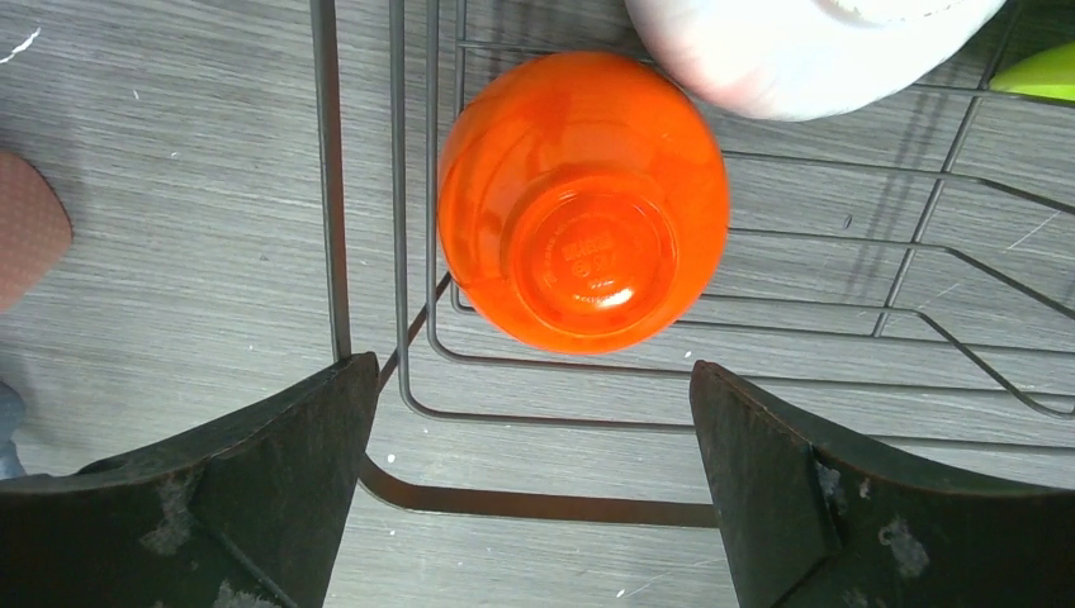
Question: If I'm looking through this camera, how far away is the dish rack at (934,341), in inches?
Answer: 10.9

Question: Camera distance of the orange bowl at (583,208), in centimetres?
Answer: 15.9

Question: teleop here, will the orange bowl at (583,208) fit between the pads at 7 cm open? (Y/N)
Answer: N

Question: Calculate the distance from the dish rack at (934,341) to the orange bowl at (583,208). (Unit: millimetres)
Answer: 227

